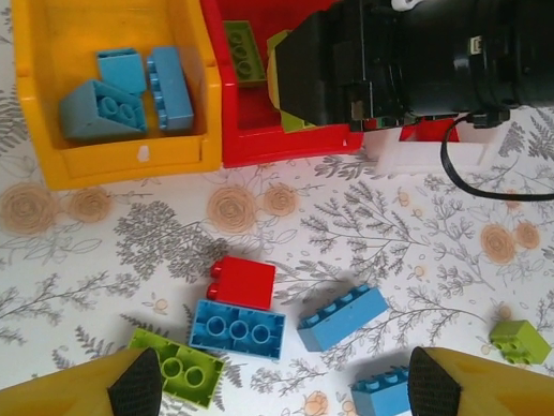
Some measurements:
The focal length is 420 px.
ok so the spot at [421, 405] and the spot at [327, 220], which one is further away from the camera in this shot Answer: spot at [327, 220]
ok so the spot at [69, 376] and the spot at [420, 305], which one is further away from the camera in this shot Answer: spot at [420, 305]
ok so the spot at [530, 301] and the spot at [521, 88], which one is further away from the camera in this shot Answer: spot at [530, 301]
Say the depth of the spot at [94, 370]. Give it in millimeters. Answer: 79
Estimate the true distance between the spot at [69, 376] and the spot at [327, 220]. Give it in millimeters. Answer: 294
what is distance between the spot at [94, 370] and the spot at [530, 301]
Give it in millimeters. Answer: 422
